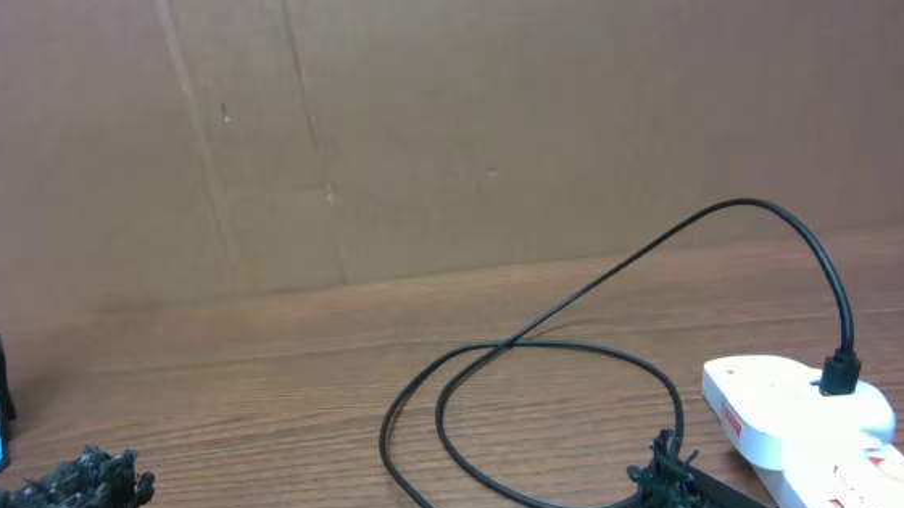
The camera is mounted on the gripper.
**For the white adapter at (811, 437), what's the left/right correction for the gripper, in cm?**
right by 21.1 centimetres

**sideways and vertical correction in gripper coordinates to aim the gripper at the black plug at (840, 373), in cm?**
right by 22.7 centimetres, down by 7.7 centimetres

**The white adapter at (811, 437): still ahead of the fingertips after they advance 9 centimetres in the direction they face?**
yes

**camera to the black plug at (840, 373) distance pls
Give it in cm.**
26.2 centimetres

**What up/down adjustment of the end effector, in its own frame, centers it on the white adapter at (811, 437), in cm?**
down by 10.5 centimetres

